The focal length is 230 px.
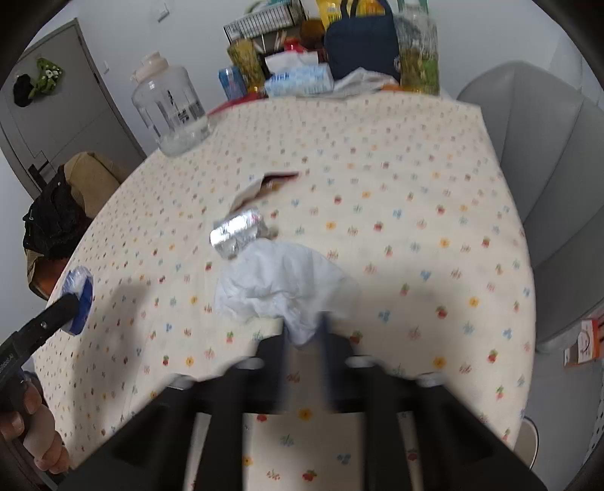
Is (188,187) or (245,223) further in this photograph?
(188,187)

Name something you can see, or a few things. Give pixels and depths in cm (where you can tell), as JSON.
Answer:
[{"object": "tissue pack", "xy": [84, 304]}, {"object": "tabletop", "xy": [415, 189], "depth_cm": 18.3}, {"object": "crumpled white tissue", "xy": [281, 287], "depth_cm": 12.0}]

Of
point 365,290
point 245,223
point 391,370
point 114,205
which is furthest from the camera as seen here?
point 114,205

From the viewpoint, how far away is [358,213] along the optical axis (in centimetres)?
18.1

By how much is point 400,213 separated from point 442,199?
0.047 m

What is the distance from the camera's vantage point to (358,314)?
13.6 cm

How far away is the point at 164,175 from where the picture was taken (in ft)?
1.113

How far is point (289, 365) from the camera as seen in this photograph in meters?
0.127

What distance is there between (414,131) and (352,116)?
0.323 feet

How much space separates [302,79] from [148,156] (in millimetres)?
1630

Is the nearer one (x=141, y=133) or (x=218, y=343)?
(x=218, y=343)

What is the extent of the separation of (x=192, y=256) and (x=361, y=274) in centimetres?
14.8

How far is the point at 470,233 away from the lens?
0.146m

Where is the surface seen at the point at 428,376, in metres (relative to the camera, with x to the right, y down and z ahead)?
(0.046, 0.042, 0.067)

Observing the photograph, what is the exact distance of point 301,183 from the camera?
0.219m

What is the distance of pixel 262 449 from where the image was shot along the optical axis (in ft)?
0.324

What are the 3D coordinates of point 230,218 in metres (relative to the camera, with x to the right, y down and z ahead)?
(-0.055, -0.031, 0.172)

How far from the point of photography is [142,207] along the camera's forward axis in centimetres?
29.0
